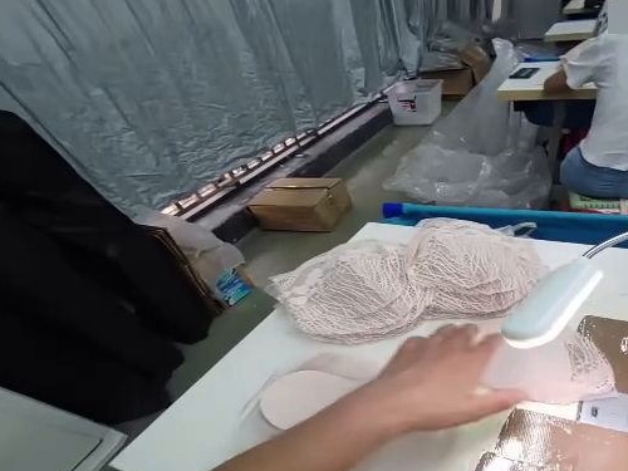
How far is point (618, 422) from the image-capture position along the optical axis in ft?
0.817

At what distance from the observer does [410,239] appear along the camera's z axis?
0.457m

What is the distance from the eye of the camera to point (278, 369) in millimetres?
390

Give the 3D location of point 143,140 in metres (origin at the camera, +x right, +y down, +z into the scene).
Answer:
(-0.615, -0.441, 1.894)

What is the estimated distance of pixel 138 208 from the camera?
1.843 m

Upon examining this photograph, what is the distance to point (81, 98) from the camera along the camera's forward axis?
1695 millimetres

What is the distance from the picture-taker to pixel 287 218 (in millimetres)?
2105

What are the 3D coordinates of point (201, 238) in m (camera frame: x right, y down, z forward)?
(-0.400, 0.036, 1.657)

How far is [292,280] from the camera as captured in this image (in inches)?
19.30

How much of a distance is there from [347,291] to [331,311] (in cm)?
3.5

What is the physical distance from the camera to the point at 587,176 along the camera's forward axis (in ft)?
3.445

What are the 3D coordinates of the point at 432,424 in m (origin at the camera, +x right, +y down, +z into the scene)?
(0.071, 0.157, 0.213)

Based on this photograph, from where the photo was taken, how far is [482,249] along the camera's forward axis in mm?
427
